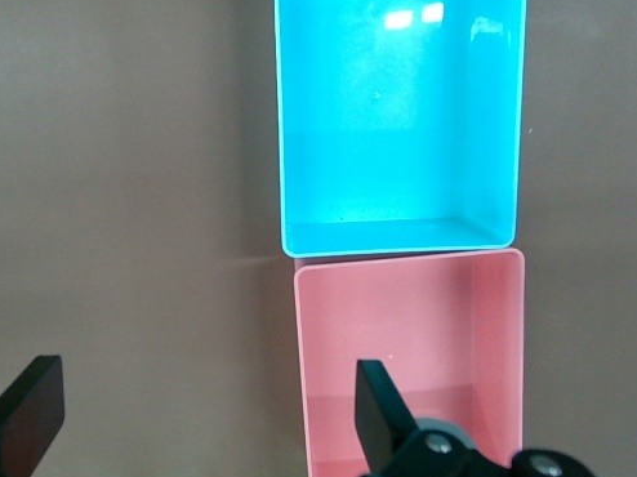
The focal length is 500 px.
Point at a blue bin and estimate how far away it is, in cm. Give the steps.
Position in the image: (400, 16)
Endpoints: (278, 91), (519, 83)
Size in pixels = √((519 − 278)² + (91 − 83)²) = 241 px
Actual size ≈ 25.2 cm
Distance = focal length × actual size ÷ size in pixels = 500 × 25.2 ÷ 241 = 52.3 cm
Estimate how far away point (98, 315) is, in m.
0.629
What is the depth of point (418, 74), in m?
0.582
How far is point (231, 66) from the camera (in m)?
0.579
